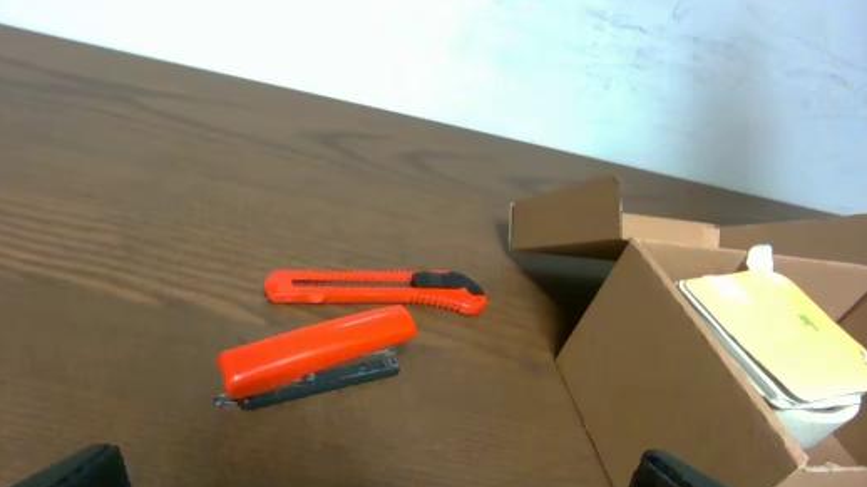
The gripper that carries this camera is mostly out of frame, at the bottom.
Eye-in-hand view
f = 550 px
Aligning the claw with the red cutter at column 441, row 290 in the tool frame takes 4 centimetres to the right and 9 centimetres down.
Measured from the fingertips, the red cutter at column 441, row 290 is 27 centimetres away.
